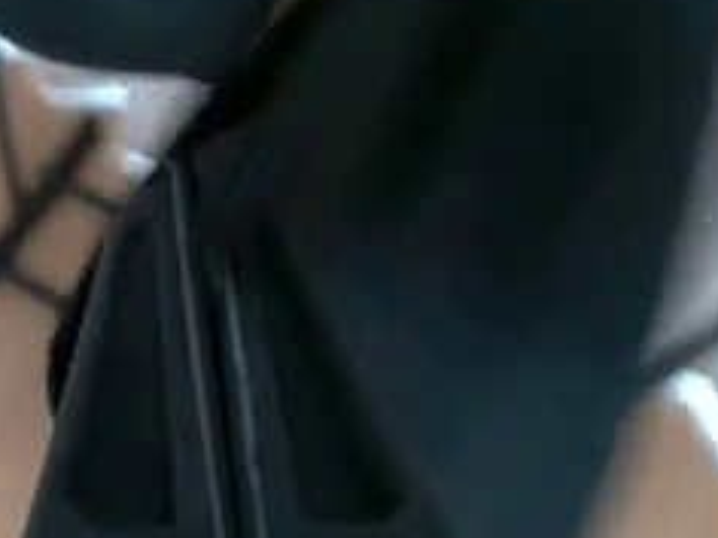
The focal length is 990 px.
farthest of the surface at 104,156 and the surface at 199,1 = the surface at 104,156
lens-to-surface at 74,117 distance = 1.44 m
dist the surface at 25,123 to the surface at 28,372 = 0.40 m
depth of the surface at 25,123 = 1.42 m
